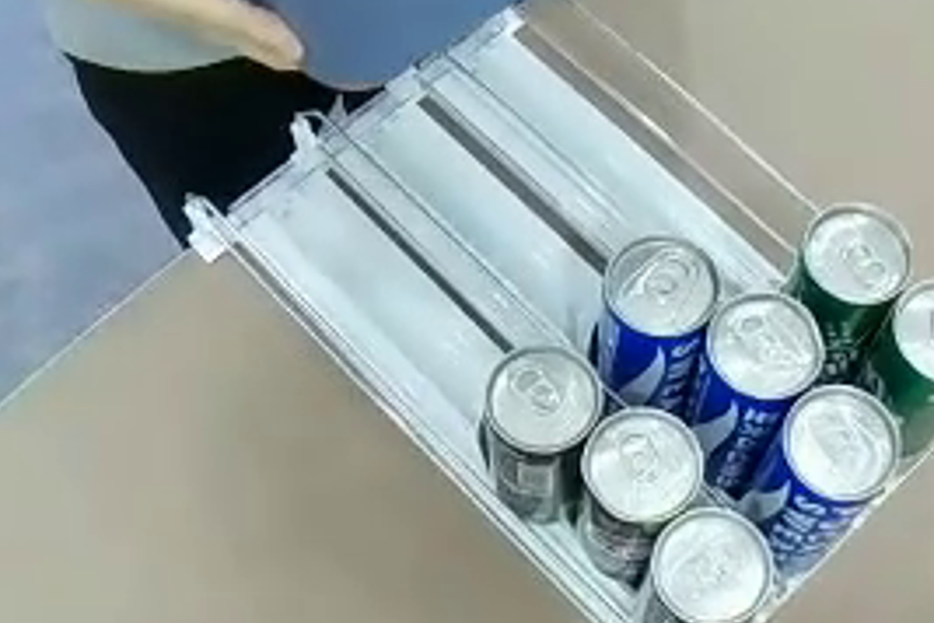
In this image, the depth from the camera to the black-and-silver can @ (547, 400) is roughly 547 mm.
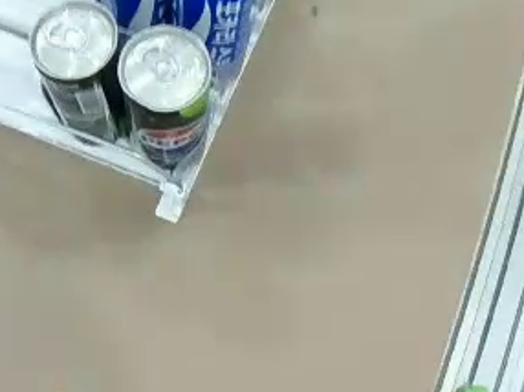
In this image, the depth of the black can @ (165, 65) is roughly 359 mm.
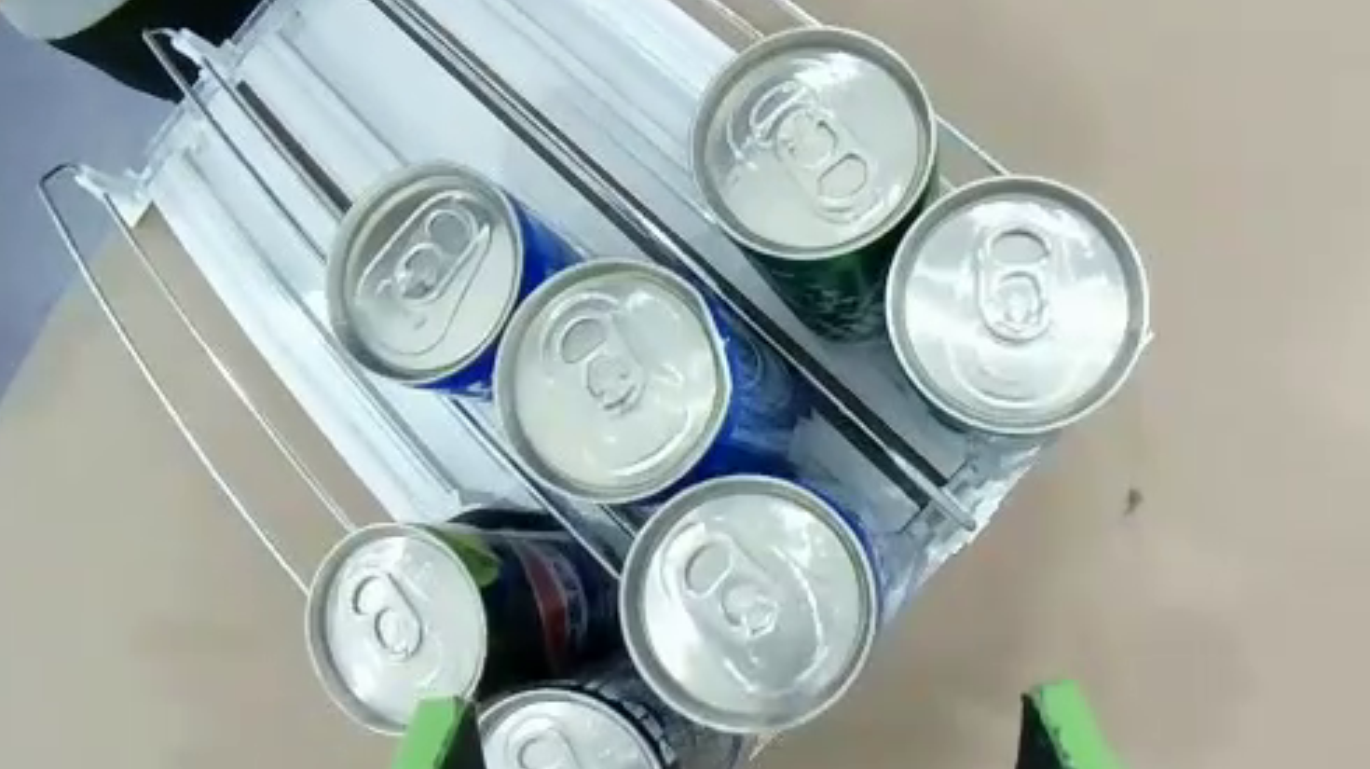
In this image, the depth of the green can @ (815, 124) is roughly 205 mm.
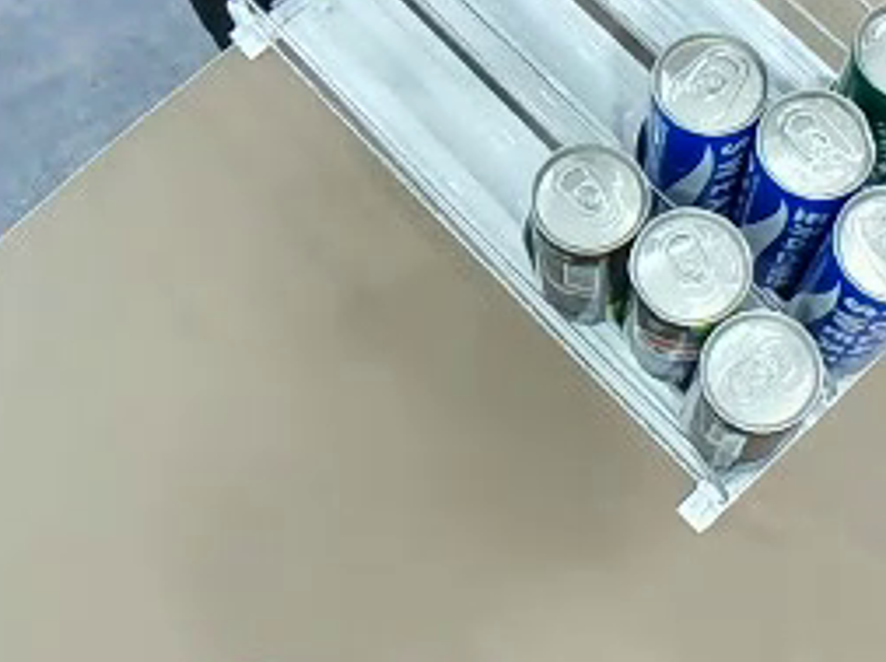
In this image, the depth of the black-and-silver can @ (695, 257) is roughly 529 mm.
